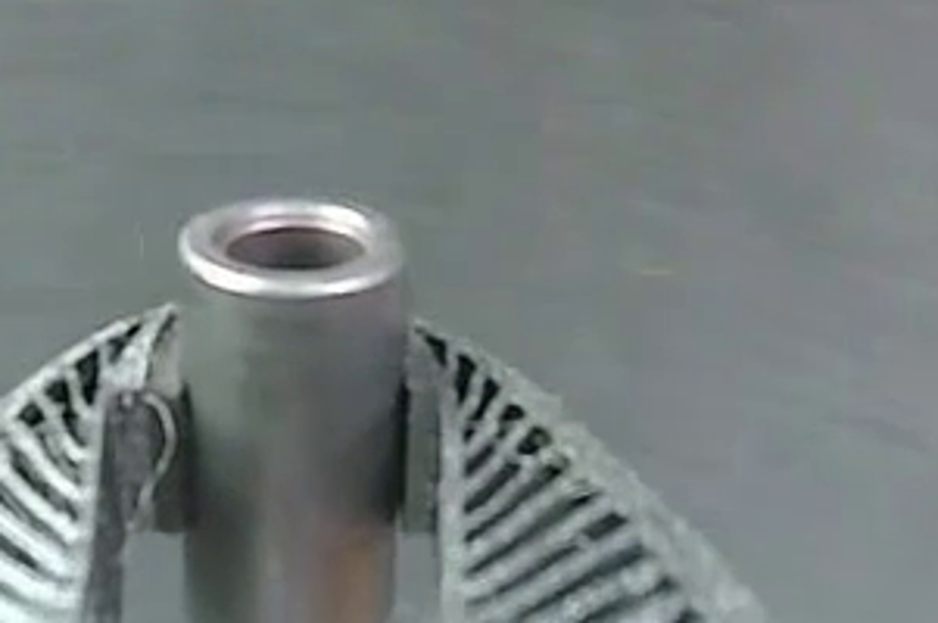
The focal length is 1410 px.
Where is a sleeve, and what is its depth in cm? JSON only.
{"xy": [291, 462], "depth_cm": 11.9}
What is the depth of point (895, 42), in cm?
26.7
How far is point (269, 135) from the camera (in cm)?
25.6
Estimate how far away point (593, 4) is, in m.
0.273
